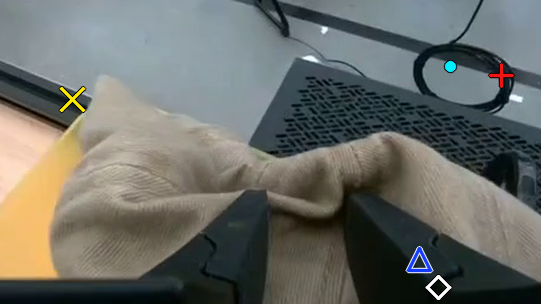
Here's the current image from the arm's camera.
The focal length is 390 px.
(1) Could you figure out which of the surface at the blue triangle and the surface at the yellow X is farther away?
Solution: surface at the yellow X
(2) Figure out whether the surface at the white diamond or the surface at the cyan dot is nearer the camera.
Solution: surface at the white diamond
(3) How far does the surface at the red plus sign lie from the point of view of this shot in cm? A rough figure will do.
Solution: 135
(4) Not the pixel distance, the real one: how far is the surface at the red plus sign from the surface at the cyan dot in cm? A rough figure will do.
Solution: 17
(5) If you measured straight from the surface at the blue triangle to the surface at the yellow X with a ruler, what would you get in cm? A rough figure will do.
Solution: 21
